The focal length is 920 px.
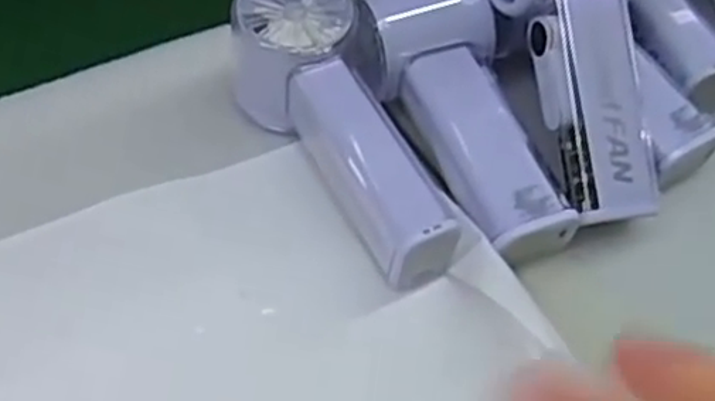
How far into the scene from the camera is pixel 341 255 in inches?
16.03

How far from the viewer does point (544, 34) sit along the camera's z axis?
1.340 ft

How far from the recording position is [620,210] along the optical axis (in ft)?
1.307

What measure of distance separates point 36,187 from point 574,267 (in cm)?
24.5

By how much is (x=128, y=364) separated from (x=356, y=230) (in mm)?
114

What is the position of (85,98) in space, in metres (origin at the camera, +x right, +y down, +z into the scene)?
(-0.132, -0.050, 0.441)

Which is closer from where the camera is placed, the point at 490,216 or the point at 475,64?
the point at 490,216

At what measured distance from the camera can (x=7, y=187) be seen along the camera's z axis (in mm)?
410

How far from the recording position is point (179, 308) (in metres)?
0.390

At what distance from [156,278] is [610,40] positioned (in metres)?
0.224

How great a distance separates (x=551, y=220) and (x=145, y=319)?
175mm

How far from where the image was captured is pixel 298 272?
0.404m

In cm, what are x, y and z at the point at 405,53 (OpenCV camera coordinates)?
(2.2, -6.8, 42.6)

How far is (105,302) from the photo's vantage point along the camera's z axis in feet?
1.250

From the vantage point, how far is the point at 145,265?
390 mm

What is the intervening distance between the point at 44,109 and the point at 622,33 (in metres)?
0.271

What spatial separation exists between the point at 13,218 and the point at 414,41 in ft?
0.652

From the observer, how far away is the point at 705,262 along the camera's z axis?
1.661ft

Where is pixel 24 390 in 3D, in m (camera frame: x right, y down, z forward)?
(-0.132, 0.076, 0.359)

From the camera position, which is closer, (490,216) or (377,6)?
(490,216)
